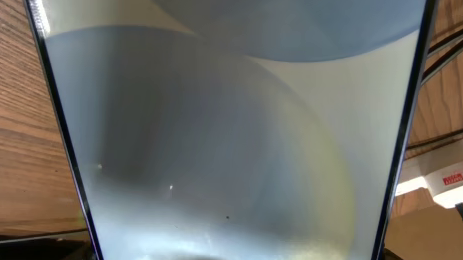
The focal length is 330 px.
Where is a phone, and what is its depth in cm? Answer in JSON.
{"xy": [234, 73], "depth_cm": 6.7}
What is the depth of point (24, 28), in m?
0.13
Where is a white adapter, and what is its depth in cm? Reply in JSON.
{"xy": [443, 171], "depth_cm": 33.4}
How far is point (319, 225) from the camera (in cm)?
8.0
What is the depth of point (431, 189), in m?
0.34
